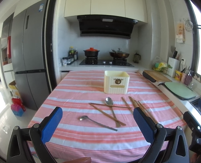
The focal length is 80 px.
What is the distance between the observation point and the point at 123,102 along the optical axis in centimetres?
47.3

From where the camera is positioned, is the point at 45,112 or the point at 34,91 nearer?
the point at 45,112

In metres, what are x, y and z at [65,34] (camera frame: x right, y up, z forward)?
(-0.522, 0.716, 1.038)

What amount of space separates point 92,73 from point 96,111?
1.905ft

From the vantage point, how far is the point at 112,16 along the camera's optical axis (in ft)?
3.011

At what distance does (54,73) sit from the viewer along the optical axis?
92.2 centimetres

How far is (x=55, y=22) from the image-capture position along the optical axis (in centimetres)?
68.7

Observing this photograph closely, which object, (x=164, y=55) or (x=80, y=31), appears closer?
(x=164, y=55)

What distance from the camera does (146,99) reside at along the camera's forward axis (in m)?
0.500

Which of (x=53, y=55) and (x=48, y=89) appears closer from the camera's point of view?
(x=53, y=55)

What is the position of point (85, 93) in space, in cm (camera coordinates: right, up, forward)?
(-9.7, -7.6, 55.2)

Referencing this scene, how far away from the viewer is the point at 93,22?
1.076 meters

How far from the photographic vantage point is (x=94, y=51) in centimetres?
114.9

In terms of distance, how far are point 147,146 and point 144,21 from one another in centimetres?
145.6

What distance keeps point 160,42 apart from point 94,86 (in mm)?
1203

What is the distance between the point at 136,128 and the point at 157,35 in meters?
1.285

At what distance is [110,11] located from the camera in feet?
2.864
